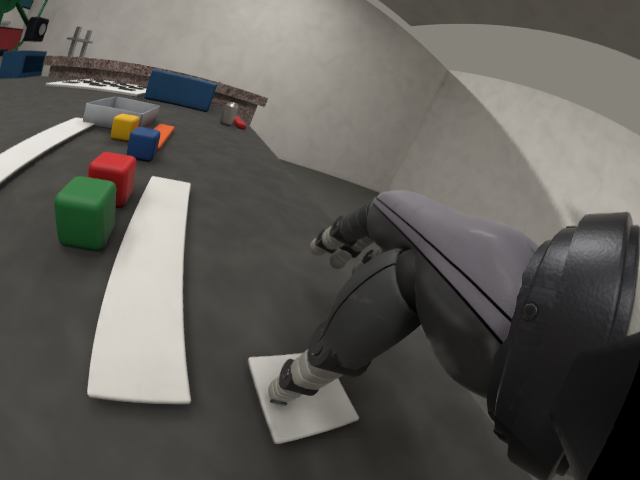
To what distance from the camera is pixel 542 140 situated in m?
3.11

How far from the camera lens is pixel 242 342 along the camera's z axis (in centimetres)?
16.5

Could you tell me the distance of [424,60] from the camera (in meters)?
4.61

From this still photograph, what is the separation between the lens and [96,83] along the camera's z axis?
858 mm

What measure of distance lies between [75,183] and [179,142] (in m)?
0.42

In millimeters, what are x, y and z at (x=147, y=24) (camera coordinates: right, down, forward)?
(-2830, -3535, 2366)

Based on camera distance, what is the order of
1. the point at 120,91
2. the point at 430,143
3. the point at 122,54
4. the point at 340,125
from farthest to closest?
the point at 430,143, the point at 340,125, the point at 122,54, the point at 120,91

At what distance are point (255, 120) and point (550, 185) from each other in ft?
17.93

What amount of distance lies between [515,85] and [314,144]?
462.5 cm

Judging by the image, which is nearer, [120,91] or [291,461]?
[291,461]

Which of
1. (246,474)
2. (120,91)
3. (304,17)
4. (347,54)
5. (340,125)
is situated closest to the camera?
(246,474)

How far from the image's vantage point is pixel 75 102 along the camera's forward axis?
19.18 inches

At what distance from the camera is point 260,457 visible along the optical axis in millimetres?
99

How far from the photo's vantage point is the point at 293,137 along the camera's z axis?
472.3 centimetres

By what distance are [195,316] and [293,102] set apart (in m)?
4.93

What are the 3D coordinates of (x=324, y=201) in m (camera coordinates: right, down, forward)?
(0.064, -0.550, 3.589)

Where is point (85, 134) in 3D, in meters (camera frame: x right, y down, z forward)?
(-0.479, -0.216, 0.327)

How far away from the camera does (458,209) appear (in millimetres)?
4670

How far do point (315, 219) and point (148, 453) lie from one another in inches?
15.29

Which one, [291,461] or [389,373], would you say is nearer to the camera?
[291,461]

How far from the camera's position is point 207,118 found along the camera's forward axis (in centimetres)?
93.8

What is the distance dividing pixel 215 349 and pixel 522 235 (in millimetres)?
174

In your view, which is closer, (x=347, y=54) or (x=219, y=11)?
(x=219, y=11)
